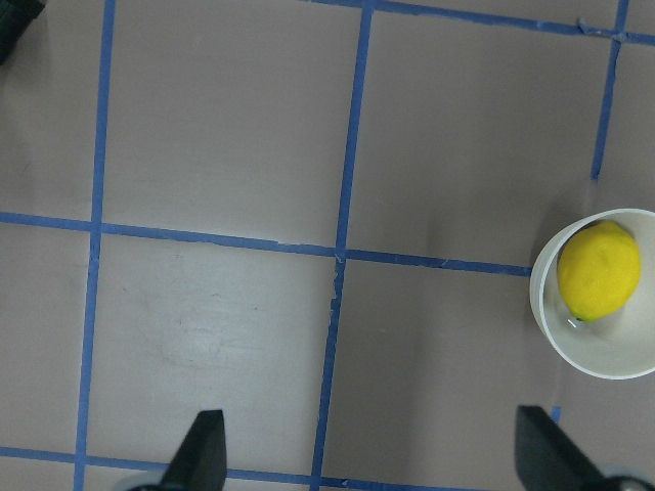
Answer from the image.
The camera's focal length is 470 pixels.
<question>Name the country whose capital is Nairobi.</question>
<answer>Kenya</answer>
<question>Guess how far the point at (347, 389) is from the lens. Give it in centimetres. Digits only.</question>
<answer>48.3</answer>
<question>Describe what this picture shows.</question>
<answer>A white bowl holding a yellow rounded object sits on a pale surface marked with a grid of blue lines, with dark gripper fingers at the bottom edge.</answer>
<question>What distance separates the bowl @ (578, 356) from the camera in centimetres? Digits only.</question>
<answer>43.7</answer>
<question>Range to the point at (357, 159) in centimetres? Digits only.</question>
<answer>46.1</answer>
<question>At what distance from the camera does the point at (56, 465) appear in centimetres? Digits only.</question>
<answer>48.2</answer>
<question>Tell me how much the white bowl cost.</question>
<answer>Can't tell from the photo.</answer>
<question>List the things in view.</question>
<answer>White bowl, yellow rounded object, blue grid lines, pale surface, dark gripper fingers, dark object in the corner</answer>
